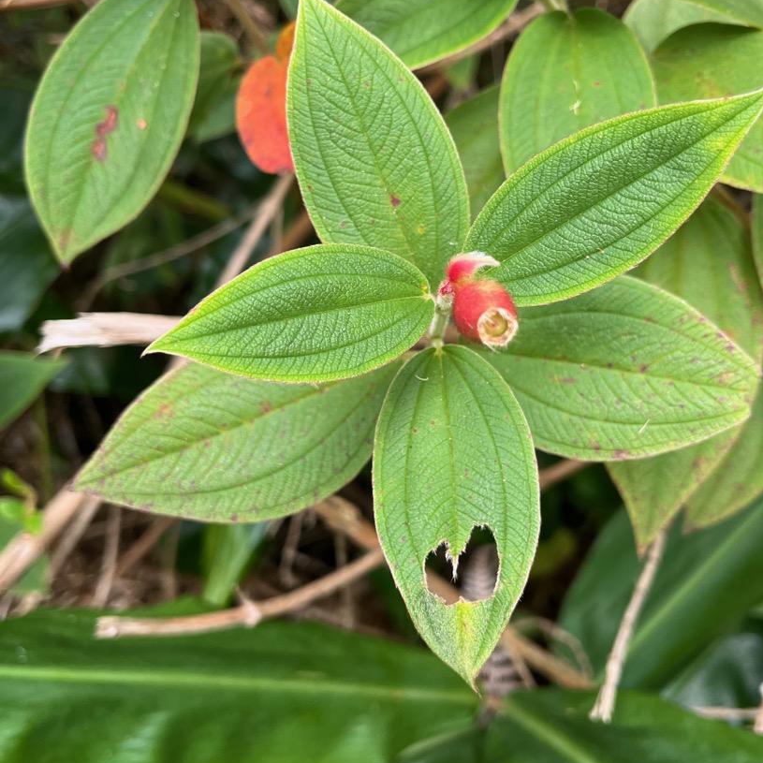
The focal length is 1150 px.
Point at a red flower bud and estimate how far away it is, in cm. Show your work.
Pixel: (484, 312)
Opposite edges: (460, 282), (507, 343)
Span in the image = √((507 - 460)² + (343 - 282)²) = 77 px
Real span ≈ 1.5 cm
Depth = focal length · real span / span in the image = 1150 · 1.5 / 77 = 22.4 cm
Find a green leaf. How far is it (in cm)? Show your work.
Pixel: (454, 492)
Opposite edges: (447, 344), (471, 682)
Span in the image = √((471 - 447)² + (682 - 344)²) = 339 px
Real span ≈ 7.2 cm
Depth = focal length · real span / span in the image = 1150 · 7.2 / 339 = 24.4 cm
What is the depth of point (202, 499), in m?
0.276
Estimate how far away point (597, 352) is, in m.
0.271
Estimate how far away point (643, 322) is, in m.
0.269
